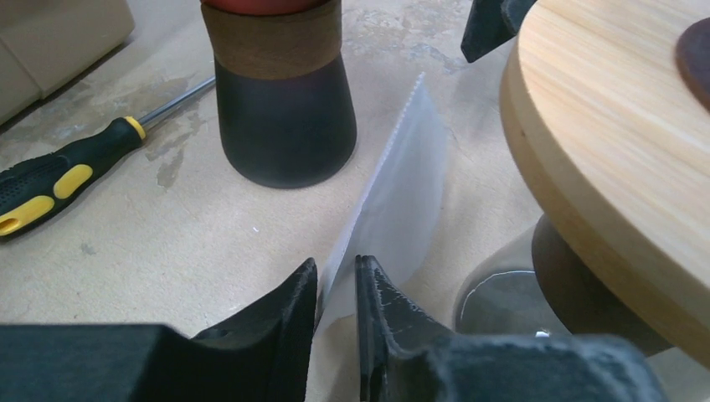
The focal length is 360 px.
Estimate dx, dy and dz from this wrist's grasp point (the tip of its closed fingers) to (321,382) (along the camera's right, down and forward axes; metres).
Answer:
(-0.010, 0.057, 0.014)

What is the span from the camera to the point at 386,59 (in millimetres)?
318

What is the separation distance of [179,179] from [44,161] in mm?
68

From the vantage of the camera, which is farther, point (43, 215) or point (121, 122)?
point (121, 122)

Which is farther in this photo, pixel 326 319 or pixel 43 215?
pixel 43 215

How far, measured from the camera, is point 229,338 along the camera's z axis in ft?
0.225

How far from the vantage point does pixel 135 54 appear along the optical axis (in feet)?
1.011

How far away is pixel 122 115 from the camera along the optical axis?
262 millimetres

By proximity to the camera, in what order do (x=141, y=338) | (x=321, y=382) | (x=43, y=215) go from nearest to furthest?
(x=141, y=338) < (x=321, y=382) < (x=43, y=215)

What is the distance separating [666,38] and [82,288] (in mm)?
246

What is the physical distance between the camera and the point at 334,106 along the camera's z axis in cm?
20.3

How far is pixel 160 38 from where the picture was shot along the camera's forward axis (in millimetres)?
324

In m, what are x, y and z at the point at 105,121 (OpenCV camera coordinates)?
(-0.184, -0.059, 0.256)

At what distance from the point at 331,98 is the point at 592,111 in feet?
0.506

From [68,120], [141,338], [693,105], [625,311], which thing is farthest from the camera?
[68,120]

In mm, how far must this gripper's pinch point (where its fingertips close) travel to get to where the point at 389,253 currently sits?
52

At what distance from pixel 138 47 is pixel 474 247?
0.326m

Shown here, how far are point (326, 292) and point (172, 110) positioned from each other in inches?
7.28

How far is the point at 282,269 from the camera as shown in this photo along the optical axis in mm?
194

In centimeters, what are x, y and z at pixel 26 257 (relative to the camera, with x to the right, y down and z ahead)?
(-18.0, 2.9, 19.2)

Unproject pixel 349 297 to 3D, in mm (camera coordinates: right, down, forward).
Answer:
(-6, 47, 180)

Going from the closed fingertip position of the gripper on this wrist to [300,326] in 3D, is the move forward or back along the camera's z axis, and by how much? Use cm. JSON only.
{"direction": "back", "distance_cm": 6.9}

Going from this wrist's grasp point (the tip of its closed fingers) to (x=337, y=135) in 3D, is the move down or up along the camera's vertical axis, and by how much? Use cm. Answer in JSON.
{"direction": "up", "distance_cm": 6.6}

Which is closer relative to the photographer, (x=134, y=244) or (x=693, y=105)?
(x=693, y=105)

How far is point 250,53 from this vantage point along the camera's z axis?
0.160 m

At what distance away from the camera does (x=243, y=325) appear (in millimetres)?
80
